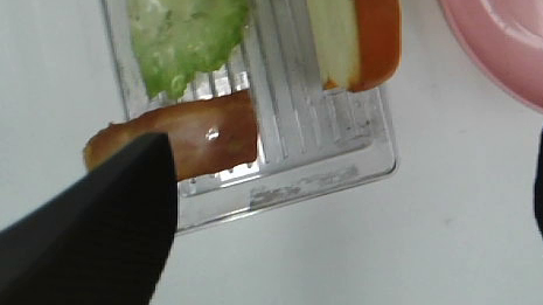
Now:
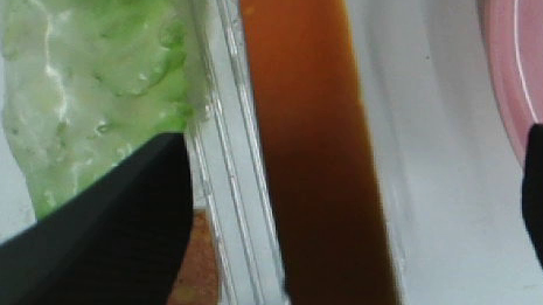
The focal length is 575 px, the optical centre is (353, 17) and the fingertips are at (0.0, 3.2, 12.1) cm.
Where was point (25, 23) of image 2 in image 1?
out of view
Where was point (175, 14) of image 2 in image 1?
out of view
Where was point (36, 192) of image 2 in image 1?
[148, 60]
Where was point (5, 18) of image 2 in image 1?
out of view
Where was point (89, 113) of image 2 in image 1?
[186, 6]
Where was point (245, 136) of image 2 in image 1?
[276, 37]
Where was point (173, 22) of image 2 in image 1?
out of view
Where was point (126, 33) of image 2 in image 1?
out of view
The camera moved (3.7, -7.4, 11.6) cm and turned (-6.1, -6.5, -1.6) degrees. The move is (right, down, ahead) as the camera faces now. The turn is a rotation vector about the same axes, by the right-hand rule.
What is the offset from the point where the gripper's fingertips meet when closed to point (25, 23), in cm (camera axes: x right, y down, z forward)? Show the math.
In image 1: out of view, so can't triangulate
Depth by eye ≈ 18.9 cm
Right of the camera = (x − centre x) × depth ÷ focal length = (25 − 353) × 18.9 ÷ 575 = -10.8 cm
Down from the camera = (y − centre y) × depth ÷ focal length = (23 − 17) × 18.9 ÷ 575 = 0.2 cm
Offset = (right, down, depth) − fingertips = (-10.8, 0.2, 18.9) − (0.0, 3.2, 12.1) = (-10.8, -3.0, 6.8) cm
Between the fingers? no
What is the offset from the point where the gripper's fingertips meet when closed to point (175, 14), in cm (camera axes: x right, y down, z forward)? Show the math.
In image 1: out of view, so can't triangulate
Depth by eye ≈ 20.5 cm
Right of the camera = (x − centre x) × depth ÷ focal length = (175 − 353) × 20.5 ÷ 575 = -6.3 cm
Down from the camera = (y − centre y) × depth ÷ focal length = (14 − 17) × 20.5 ÷ 575 = -0.1 cm
Offset = (right, down, depth) − fingertips = (-6.3, -0.1, 20.5) − (0.0, 3.2, 12.1) = (-6.3, -3.3, 8.4) cm
Between the fingers? no
